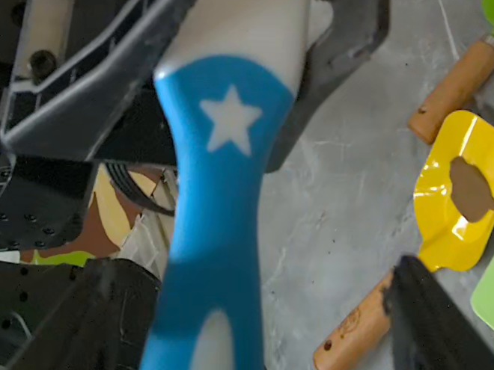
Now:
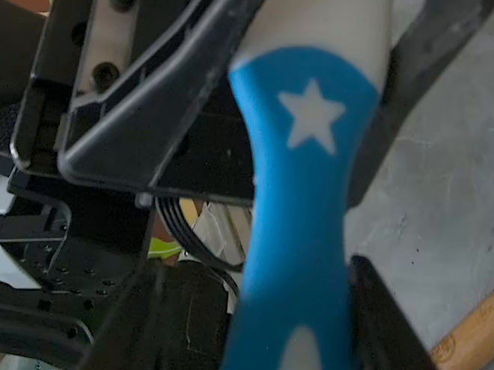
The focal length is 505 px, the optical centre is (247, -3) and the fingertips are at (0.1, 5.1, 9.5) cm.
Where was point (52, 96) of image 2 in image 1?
out of view
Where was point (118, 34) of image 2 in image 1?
[56, 17]
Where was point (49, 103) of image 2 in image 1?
out of view
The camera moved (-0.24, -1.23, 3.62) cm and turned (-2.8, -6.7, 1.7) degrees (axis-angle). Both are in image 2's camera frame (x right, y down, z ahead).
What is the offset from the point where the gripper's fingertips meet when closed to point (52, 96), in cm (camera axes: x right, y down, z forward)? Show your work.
Same point in image 1: out of view, so can't triangulate
Depth by eye ≈ 14.6 cm
Right of the camera ≈ -5.6 cm
Down from the camera ≈ 2.7 cm
From the fingertips = (right, down, depth) - fingertips = (-5.6, 2.7, 14.6) - (0.1, 5.1, 9.5) = (-5.7, -2.4, 5.1) cm
Would the fingertips close on that exact spot? no
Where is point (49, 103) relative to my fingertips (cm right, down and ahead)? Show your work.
Same point in image 1: out of view, so can't triangulate
Depth by eye ≈ 14.6 cm
Right of the camera ≈ -5.7 cm
Down from the camera ≈ 2.9 cm
From the fingertips = (right, down, depth) - fingertips = (-5.7, 2.9, 14.6) - (0.1, 5.1, 9.5) = (-5.8, -2.2, 5.1) cm
Would the fingertips close on that exact spot? no
